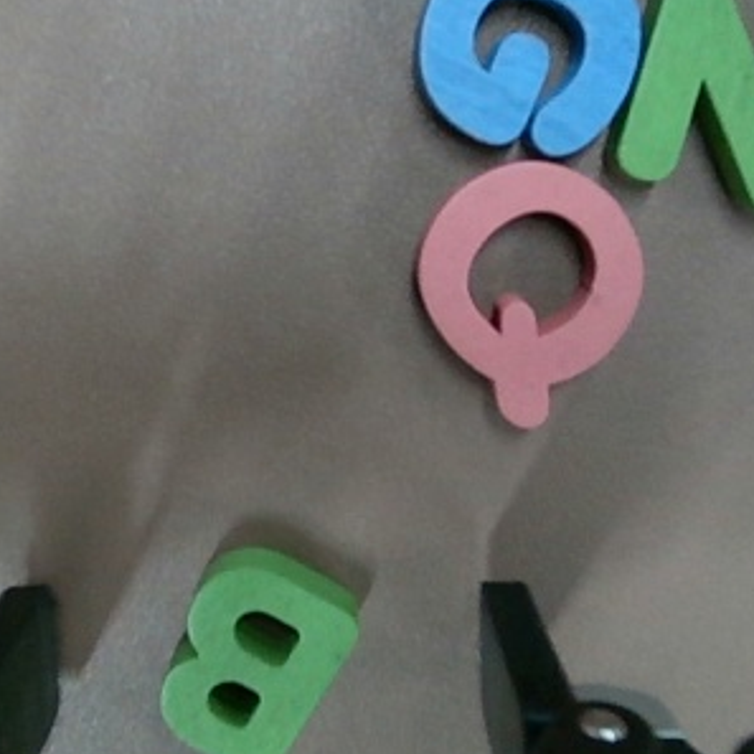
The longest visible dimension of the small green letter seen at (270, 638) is 0.033 m.
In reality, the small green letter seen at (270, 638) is 0.023 m wide.
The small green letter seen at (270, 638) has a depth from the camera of 0.152 m.
